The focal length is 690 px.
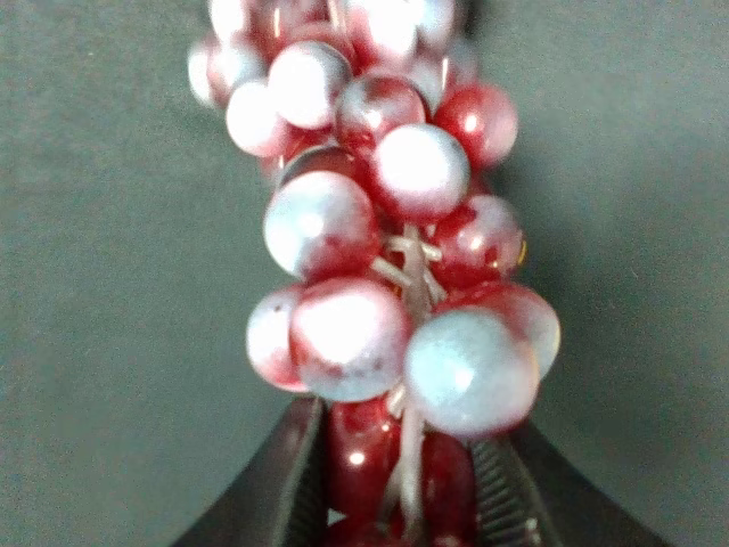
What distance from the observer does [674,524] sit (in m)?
0.312

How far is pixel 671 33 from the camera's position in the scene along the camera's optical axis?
253 mm

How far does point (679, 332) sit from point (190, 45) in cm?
21.9

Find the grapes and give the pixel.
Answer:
[387, 262]

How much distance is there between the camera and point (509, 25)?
24.6 cm

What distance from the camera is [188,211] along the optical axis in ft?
0.822

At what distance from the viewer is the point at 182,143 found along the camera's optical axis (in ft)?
0.800

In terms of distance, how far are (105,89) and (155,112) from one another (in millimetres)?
17

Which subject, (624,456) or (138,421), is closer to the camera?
(138,421)

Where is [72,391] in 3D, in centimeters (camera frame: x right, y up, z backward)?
(-11.0, -4.6, -26.4)

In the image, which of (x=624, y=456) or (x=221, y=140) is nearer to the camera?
(x=221, y=140)

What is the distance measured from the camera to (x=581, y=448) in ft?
0.971

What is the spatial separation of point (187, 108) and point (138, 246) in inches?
2.08

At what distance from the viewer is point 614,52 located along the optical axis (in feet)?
0.828

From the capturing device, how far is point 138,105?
0.783 feet

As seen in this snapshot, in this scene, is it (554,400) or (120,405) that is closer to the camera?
(120,405)

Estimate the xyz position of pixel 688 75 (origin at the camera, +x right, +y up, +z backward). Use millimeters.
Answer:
(120, 71, -258)

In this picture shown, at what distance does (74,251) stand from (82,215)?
0.044 ft
